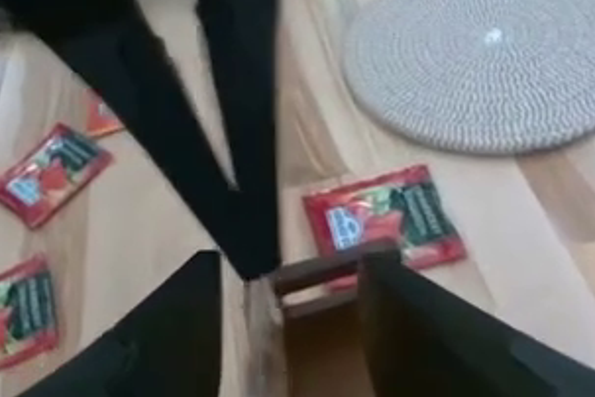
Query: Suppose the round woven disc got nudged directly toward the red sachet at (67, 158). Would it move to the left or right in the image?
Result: Left.
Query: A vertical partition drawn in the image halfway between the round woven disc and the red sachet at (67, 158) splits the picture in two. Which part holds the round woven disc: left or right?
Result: Right.
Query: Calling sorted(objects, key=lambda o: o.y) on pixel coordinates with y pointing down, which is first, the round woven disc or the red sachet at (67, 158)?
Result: The round woven disc.
